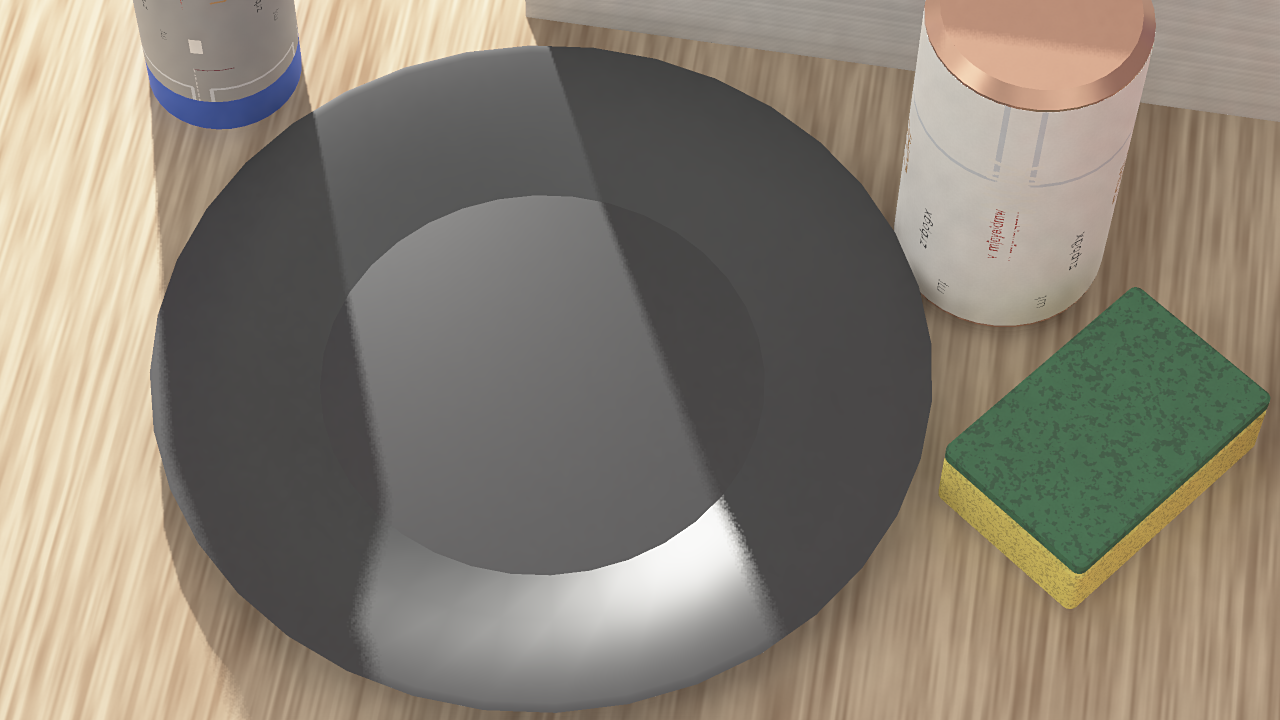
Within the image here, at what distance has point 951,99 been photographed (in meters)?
0.908

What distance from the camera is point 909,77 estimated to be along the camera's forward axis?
3.428 ft

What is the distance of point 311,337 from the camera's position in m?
0.984

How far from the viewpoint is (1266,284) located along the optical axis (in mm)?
1004

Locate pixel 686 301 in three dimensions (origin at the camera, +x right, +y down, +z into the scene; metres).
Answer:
(0.014, -0.018, 0.994)

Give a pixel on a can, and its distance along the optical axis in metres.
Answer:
(1018, 150), 0.910 metres

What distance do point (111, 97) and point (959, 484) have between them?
1.010 ft

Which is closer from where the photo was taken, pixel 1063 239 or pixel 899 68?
pixel 1063 239

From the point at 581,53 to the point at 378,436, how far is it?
0.150 meters

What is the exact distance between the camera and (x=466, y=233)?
3.301 feet

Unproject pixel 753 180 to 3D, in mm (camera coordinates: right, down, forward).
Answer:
(36, -57, 1008)

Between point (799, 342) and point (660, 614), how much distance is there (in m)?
0.105

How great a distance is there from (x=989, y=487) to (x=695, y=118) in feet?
0.547

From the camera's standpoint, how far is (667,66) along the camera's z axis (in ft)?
3.367

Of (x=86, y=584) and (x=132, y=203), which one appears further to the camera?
(x=132, y=203)

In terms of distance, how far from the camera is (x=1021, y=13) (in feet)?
2.971

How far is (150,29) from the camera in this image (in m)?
0.998

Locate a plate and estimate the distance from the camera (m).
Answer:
[541,379], 0.978 m
